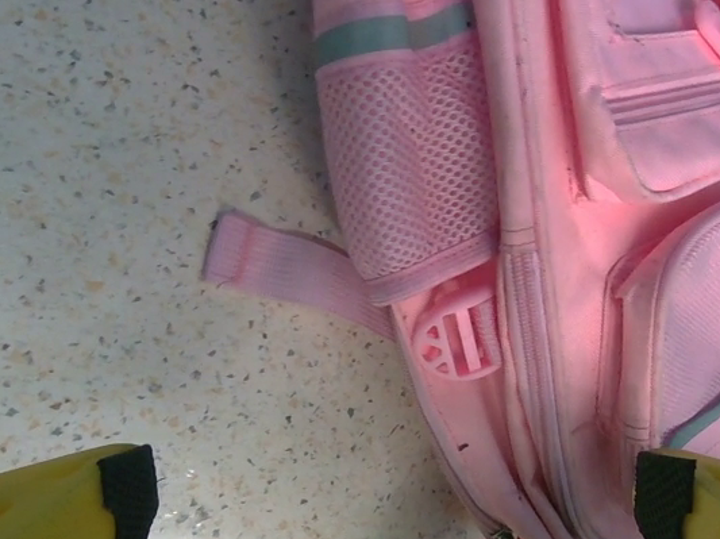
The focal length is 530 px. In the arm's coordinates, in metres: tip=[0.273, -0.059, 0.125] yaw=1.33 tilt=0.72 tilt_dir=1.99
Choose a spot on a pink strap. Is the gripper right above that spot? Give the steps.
Pink strap: pixel (277, 261)
Where the gripper would land: (211, 360)
Gap right in the picture ≈ 0.024 m
Gap up in the picture ≈ 0.036 m
Picture right, in the arm's axes = (cos(yaw), sin(yaw)) = (cos(1.33), sin(1.33)) = (0.238, 0.971)
Picture up, in the arm's axes = (-sin(yaw), cos(yaw)) = (-0.971, 0.238)
Move = gap right * picture right + gap up * picture up = 0.024 * (0.238, 0.971) + 0.036 * (-0.971, 0.238) = (-0.029, 0.032) m
Target = tip + move = (0.273, -0.059) + (-0.029, 0.032) = (0.244, -0.027) m
Length of the move = sqrt((-0.029)^2 + 0.032^2) = 0.043 m
Lined up (within 0.02 m)? 0.043 >= 0.02, so no
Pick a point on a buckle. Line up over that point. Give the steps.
Buckle: pixel (454, 334)
Where the gripper would land: (211, 360)
Gap right in the picture ≈ 0.073 m
Gap up in the picture ≈ 0.011 m
Picture right, in the arm's axes = (cos(yaw), sin(yaw)) = (cos(1.33), sin(1.33)) = (0.238, 0.971)
Picture up, in the arm's axes = (-sin(yaw), cos(yaw)) = (-0.971, 0.238)
Move = gap right * picture right + gap up * picture up = 0.073 * (0.238, 0.971) + 0.011 * (-0.971, 0.238) = (0.007, 0.074) m
Target = tip + move = (0.273, -0.059) + (0.007, 0.074) = (0.280, 0.015) m
Length of the move = sqrt(0.007^2 + 0.074^2) = 0.074 m
Already lined up (within 0.02 m)? 0.074 >= 0.02, so no
